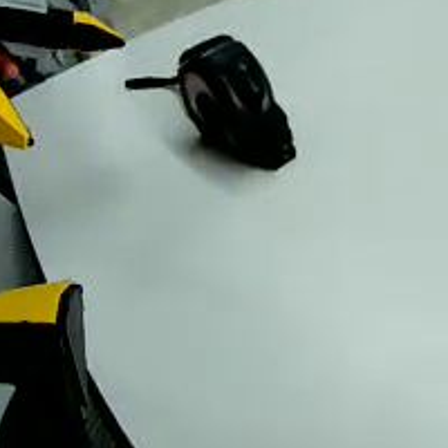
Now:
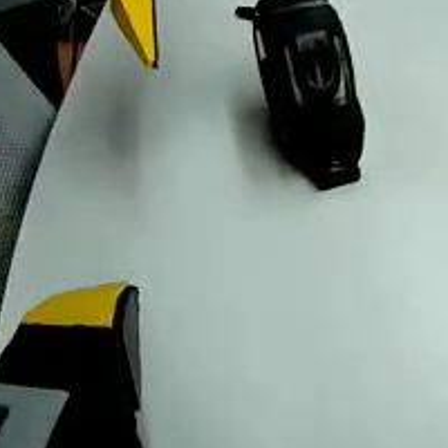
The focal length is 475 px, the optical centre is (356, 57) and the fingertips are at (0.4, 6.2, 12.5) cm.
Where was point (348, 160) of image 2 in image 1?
[287, 142]
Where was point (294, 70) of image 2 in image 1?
[233, 88]
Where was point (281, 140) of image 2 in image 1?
[228, 145]
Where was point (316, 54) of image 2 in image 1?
[247, 73]
